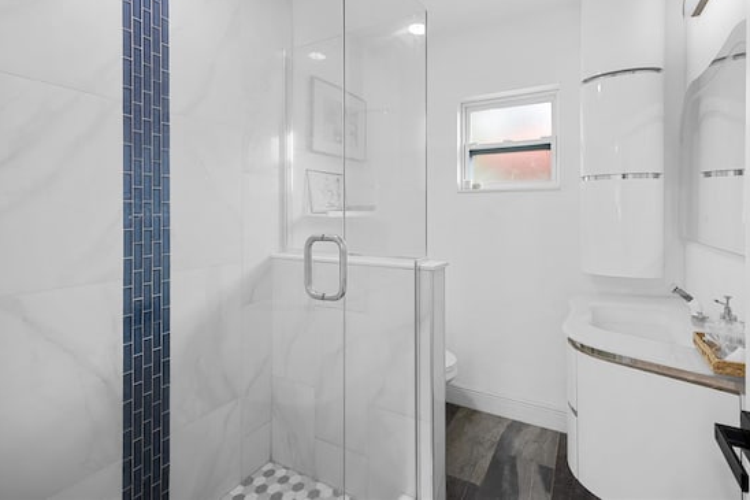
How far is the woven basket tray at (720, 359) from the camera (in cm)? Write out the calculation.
Opposite edges: (692, 339), (744, 377)
Physical size ≈ 19.9 cm
Size in pixels = √((744 − 692)² + (377 − 339)²) = 64 px
Focal length ≈ 380 px
Distance from the camera = focal length × physical size / size in pixels = 380 × 19.9 / 64 = 118.2 cm
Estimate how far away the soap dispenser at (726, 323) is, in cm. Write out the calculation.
Opposite edges: (716, 298), (741, 353)
Physical size ≈ 20.4 cm
Size in pixels = √((741 − 716)² + (353 − 298)²) = 60 px
Distance from the camera = focal length × physical size / size in pixels = 380 × 20.4 / 60 = 129.2 cm
